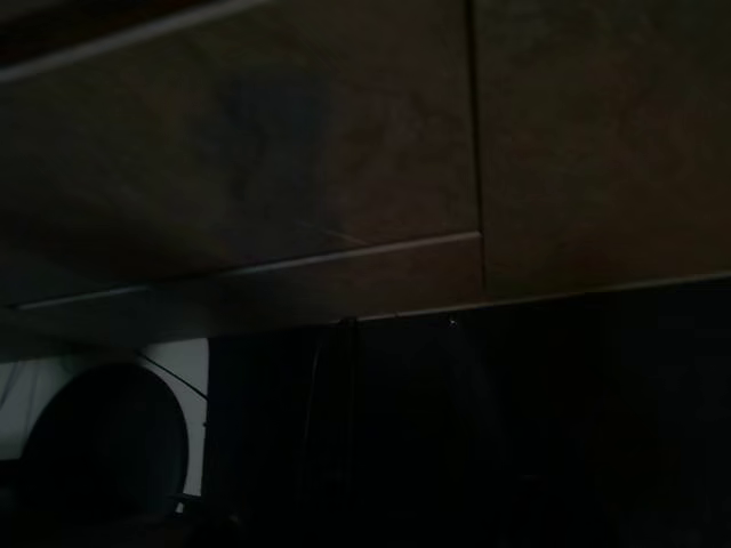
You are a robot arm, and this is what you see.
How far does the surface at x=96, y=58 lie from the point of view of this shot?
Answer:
202 millimetres
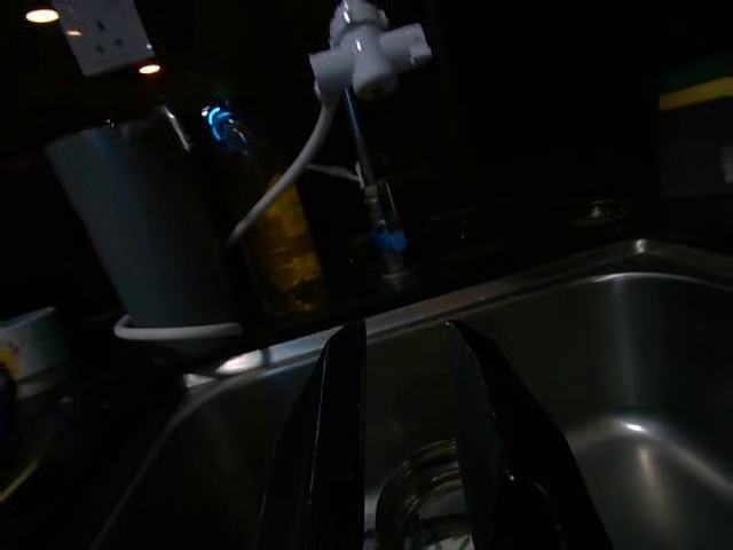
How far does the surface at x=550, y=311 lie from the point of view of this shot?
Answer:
474 millimetres
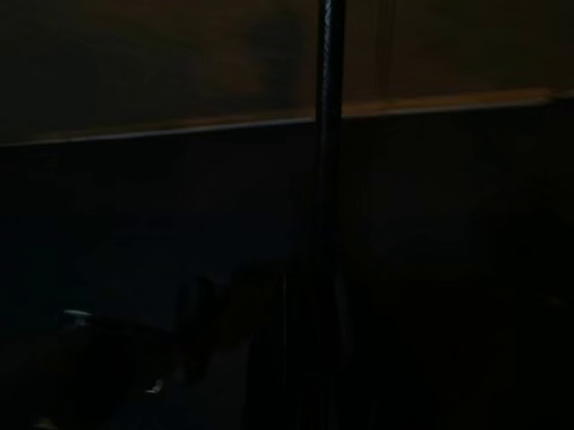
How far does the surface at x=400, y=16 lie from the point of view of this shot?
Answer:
460 millimetres
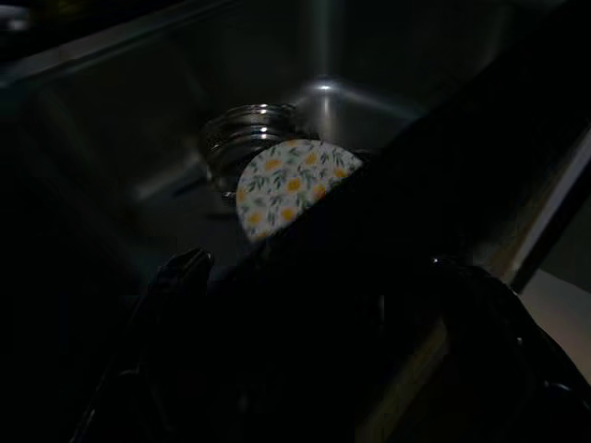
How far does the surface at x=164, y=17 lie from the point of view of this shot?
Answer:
466 millimetres
